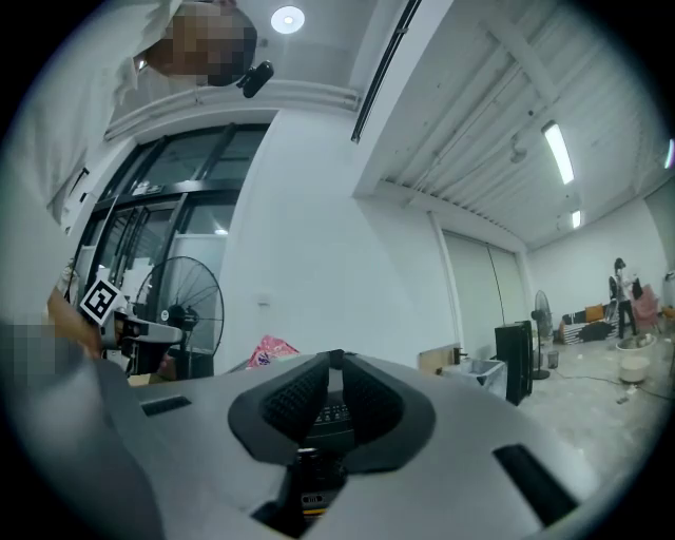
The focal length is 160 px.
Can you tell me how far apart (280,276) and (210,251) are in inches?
39.23

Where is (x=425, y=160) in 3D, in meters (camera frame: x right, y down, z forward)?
(1.012, -1.335, 1.482)

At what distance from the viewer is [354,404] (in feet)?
0.28

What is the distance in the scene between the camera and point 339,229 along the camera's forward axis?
1.53 meters

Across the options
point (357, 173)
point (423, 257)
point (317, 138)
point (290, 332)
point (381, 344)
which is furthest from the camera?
point (317, 138)

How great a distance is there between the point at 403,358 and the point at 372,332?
1.297 ft

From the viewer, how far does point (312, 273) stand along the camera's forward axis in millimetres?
1332

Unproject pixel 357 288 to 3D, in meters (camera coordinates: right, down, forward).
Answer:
(0.167, 0.109, 1.394)

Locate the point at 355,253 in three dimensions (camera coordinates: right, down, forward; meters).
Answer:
(0.169, -0.211, 1.494)

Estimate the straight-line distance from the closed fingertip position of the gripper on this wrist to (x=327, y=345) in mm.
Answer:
1195

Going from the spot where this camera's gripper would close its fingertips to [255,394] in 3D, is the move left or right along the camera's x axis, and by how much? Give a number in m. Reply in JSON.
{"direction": "left", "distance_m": 0.028}

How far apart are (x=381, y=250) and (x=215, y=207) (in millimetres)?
2126

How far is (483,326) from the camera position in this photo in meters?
1.94

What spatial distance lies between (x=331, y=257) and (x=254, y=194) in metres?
1.03

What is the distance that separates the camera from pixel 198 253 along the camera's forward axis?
1.45 metres

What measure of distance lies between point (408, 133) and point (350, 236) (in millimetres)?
1072

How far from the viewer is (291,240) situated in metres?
1.37

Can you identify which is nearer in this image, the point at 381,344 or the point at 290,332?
the point at 290,332

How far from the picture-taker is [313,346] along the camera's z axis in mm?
1167

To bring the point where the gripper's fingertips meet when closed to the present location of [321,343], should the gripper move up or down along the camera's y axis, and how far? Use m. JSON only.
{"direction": "down", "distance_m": 0.470}

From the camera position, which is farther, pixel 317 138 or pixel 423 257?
pixel 317 138

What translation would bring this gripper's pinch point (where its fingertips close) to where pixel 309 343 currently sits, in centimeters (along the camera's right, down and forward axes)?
(-21.1, 46.4, 106.2)

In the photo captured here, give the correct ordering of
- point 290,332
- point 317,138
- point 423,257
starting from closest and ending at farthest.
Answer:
point 290,332
point 423,257
point 317,138

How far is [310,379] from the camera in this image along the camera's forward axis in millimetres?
86

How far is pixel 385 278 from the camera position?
1.50 meters

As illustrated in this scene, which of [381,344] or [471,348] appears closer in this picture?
[381,344]

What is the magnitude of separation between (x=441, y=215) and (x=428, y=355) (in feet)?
6.36
